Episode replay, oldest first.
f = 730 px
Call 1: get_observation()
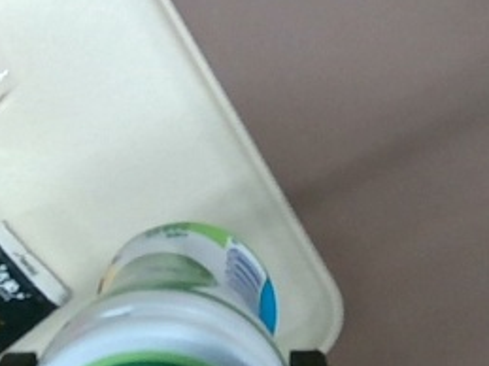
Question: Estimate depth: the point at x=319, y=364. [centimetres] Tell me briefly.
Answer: Around 14.0 cm.

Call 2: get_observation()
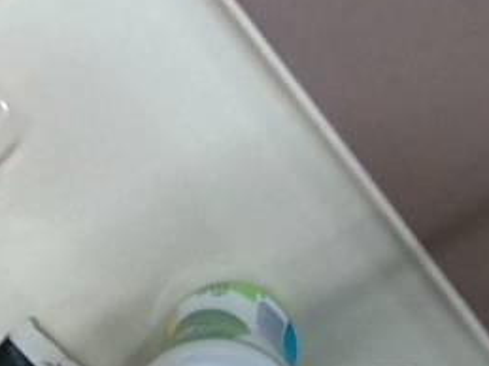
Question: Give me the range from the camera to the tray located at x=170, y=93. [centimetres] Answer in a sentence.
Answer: The camera is 27.0 cm from the tray located at x=170, y=93.

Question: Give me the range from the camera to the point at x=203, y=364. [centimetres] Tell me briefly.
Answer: 19.3 cm, roughly.

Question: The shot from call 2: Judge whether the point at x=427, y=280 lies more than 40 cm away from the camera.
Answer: no

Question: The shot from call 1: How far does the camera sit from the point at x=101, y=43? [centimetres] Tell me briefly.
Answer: About 37.0 cm.

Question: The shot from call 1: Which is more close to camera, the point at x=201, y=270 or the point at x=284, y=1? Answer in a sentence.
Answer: The closer one is the point at x=201, y=270.

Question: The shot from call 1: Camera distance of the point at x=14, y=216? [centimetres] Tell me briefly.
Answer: Around 39.1 cm.

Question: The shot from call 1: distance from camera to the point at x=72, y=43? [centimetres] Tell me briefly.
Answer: Depth: 36.9 cm.

